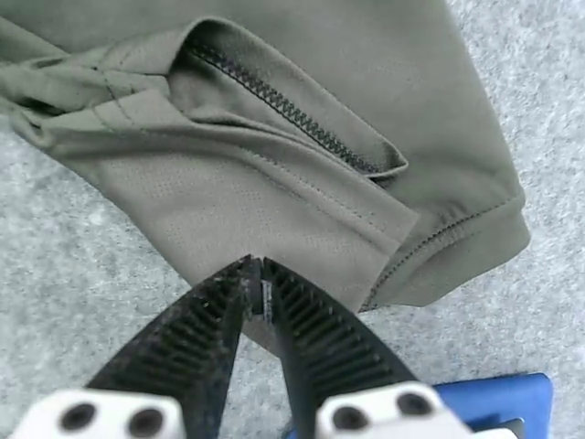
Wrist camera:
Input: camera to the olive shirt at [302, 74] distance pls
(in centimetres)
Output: Around 14.4 centimetres.
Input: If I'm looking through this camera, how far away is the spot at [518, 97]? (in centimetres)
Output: Around 16.7 centimetres.
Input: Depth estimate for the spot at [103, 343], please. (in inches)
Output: Around 6.9 inches.
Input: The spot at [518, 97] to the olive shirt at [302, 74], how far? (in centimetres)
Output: Around 9.1 centimetres.
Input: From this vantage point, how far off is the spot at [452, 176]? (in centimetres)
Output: Around 16.3 centimetres.
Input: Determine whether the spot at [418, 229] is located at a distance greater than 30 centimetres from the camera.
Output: No.
